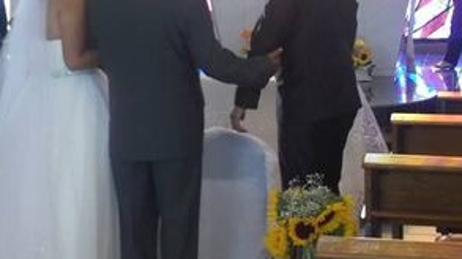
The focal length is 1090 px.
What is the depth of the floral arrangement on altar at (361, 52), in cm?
782.8
